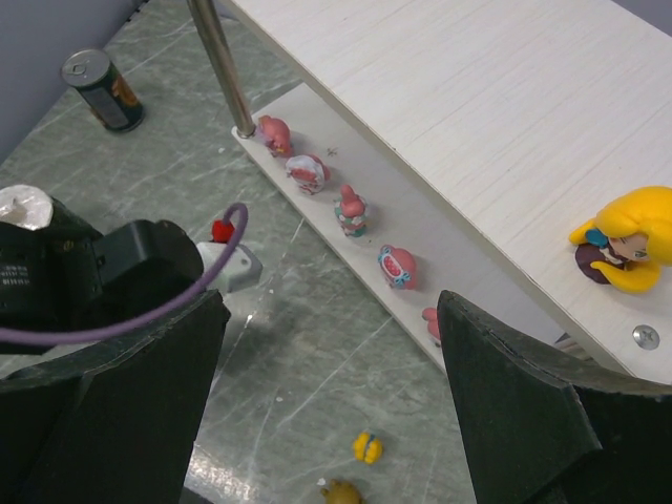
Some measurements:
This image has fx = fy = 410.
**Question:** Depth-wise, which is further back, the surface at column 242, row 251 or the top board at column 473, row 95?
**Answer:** the surface at column 242, row 251

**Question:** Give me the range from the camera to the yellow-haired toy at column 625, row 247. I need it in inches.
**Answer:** 7.0 inches

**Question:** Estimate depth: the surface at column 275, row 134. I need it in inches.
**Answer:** 21.0 inches

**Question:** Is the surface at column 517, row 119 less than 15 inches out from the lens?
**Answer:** yes

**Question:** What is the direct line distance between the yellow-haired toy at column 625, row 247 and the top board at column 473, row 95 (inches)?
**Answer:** 5.1 inches

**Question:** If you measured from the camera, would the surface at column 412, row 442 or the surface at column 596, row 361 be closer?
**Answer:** the surface at column 596, row 361

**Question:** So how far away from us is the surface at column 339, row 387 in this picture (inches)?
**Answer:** 20.5 inches

